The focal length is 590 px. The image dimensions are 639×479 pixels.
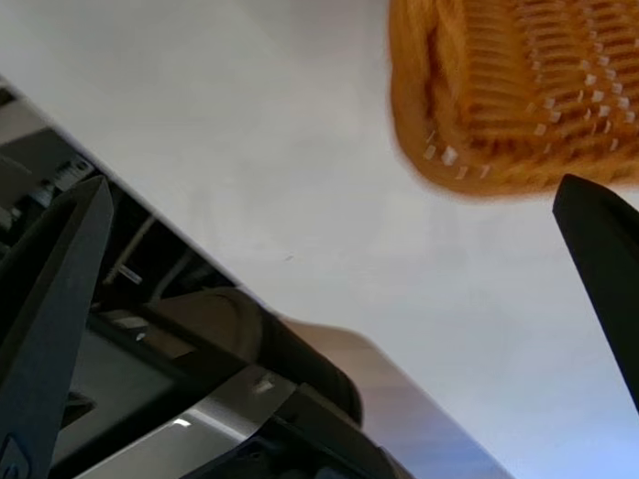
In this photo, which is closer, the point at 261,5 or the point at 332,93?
the point at 261,5

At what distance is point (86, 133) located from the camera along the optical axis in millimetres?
214

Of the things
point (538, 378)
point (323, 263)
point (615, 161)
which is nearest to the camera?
point (615, 161)

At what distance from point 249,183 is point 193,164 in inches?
0.98

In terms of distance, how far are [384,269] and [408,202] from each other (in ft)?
0.133

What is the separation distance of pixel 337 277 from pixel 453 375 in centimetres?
12.4

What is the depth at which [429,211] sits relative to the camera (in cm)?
27.6

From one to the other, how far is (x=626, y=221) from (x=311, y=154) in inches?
5.94

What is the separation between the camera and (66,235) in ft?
0.330

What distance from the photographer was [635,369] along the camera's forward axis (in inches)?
3.94

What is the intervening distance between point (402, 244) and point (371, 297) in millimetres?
36

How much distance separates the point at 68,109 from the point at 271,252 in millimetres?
107

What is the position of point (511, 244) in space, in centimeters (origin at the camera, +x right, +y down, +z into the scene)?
(9.7, 0.3, 30.4)

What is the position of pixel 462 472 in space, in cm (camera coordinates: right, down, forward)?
(10.6, 17.4, 45.0)

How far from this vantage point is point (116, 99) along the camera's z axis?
0.208 meters

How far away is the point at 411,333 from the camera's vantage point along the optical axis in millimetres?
332

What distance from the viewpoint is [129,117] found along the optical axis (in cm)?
21.3

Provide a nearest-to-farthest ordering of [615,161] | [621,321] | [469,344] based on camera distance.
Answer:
[621,321], [615,161], [469,344]

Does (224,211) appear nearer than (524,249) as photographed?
Yes

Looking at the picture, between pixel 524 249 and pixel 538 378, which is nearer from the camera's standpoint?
pixel 524 249

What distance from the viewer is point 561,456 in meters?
0.472

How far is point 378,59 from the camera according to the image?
222 mm

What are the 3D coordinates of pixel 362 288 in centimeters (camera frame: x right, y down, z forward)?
(2.1, 2.4, 30.0)
